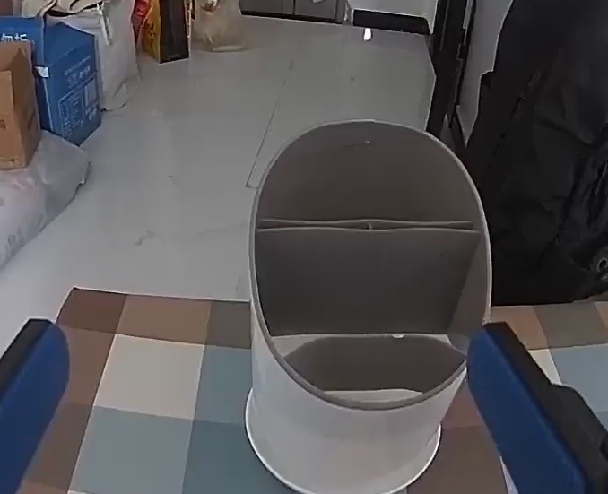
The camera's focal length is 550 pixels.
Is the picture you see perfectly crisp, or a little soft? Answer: The picture is a little soft, with fine details slightly blurred.
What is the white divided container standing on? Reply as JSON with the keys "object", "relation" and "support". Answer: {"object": "white divided container", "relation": "on", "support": "checked cloth"}
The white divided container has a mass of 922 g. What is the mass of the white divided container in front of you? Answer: The white divided container has a mass of 922 g.
Give the depth of the checked tablecloth near (160, 481) relative to the camera. Tell me briefly. Answer: Looks like 266 millimeters.
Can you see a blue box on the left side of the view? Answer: Yes, there is a blue box on the left side.
